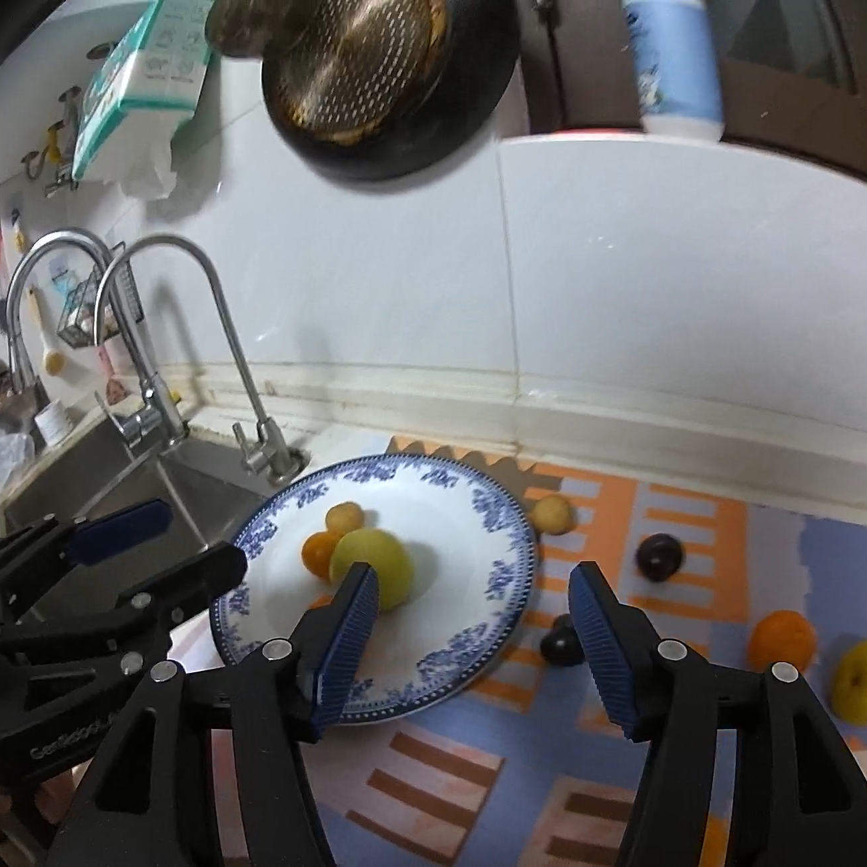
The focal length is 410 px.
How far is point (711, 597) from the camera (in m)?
0.204
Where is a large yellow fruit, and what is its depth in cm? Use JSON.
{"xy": [373, 546], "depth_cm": 21.5}
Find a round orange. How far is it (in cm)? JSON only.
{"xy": [317, 549], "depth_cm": 23.9}
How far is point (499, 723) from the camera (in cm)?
16.8
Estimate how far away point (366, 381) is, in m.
0.387
